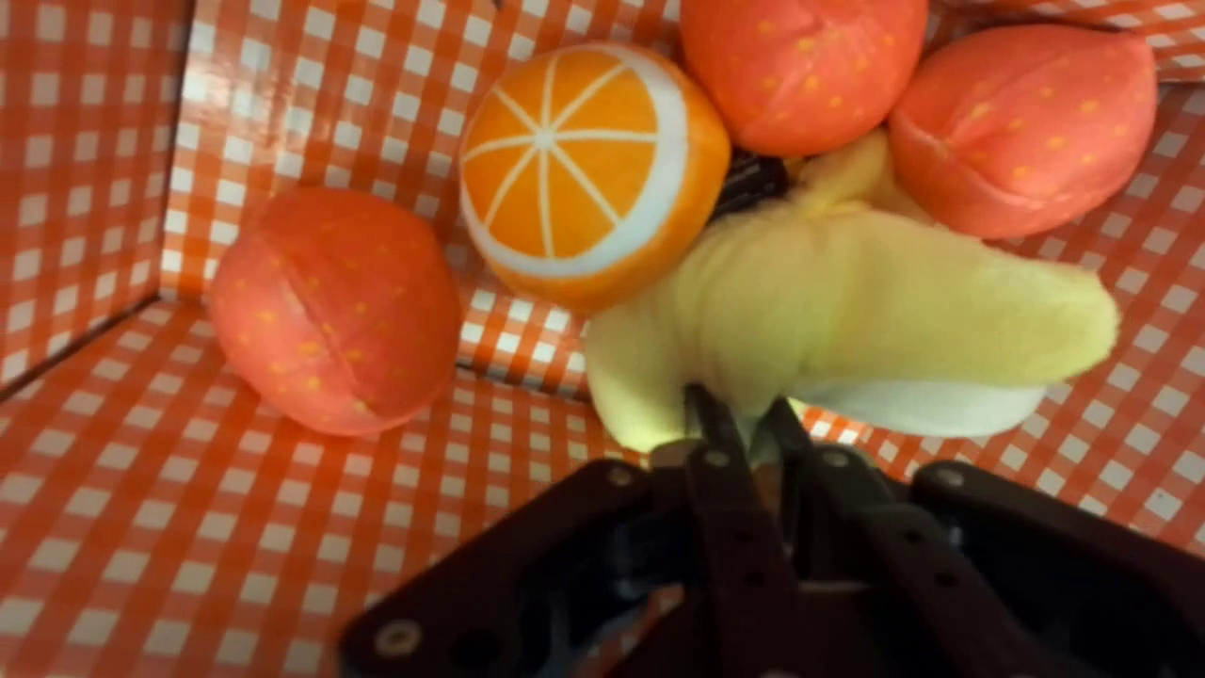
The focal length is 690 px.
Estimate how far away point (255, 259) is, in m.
0.129
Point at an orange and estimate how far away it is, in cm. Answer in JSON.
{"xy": [592, 180], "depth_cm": 13.3}
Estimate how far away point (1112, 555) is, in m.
0.100
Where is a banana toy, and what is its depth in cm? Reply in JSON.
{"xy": [875, 302], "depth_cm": 14.5}
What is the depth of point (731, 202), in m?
0.168
